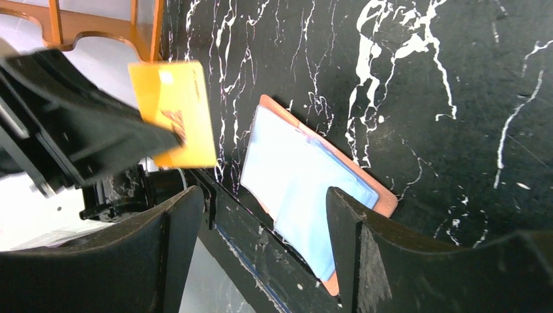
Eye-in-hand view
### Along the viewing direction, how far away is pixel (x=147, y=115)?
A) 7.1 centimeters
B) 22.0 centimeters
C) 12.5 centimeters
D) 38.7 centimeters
B

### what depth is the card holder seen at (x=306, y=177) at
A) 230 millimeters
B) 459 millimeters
A

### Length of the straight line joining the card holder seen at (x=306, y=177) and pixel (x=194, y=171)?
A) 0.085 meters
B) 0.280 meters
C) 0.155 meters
B

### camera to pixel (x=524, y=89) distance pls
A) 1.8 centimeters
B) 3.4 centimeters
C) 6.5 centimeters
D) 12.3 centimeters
D

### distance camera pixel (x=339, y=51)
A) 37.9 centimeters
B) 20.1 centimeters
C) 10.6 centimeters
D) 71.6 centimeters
B

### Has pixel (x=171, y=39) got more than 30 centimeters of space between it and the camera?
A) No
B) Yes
B

